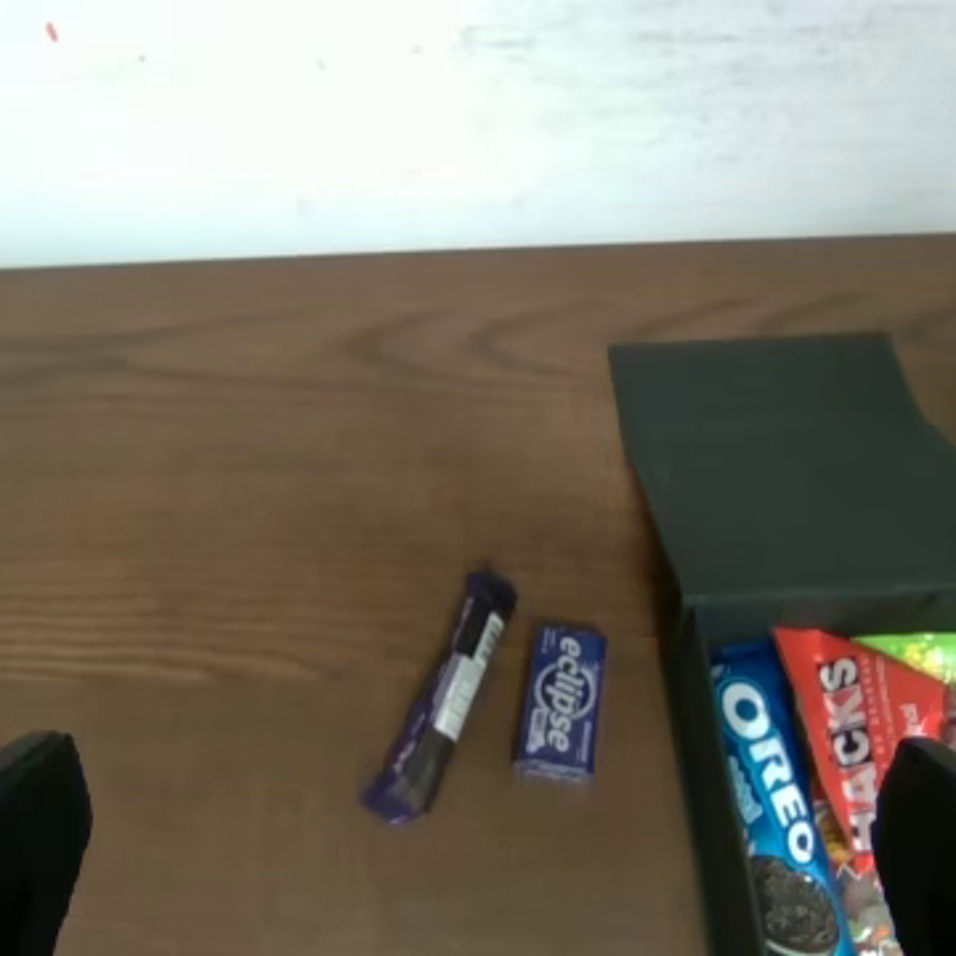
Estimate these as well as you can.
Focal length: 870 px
the blue Oreo packet at pixel x=760, y=728 left/right of gripper: Right
lateral gap from the gripper to the dark blue foil-wrapped bar at pixel x=399, y=797: Left 3.6 centimetres
the blue Eclipse gum box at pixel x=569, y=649 sideways correction: Right 5.2 centimetres
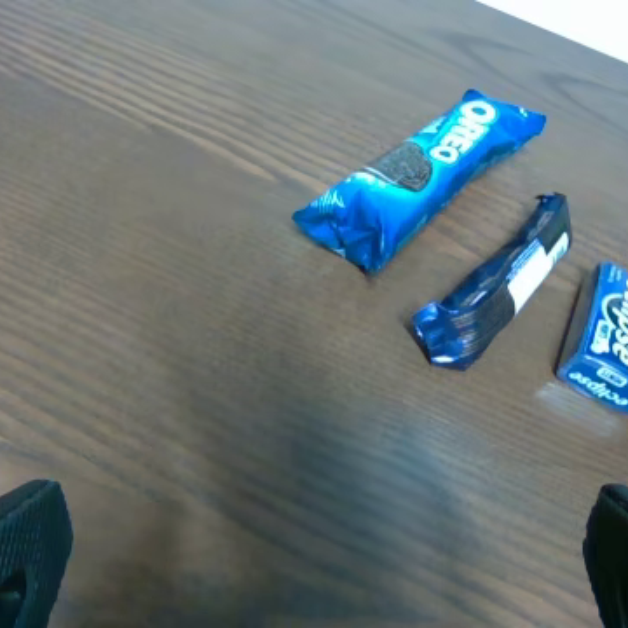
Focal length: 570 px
the blue Eclipse gum box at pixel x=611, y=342 left/right of gripper: Right
lateral gap from the gripper to the blue Oreo packet at pixel x=375, y=210: Right 2.4 centimetres
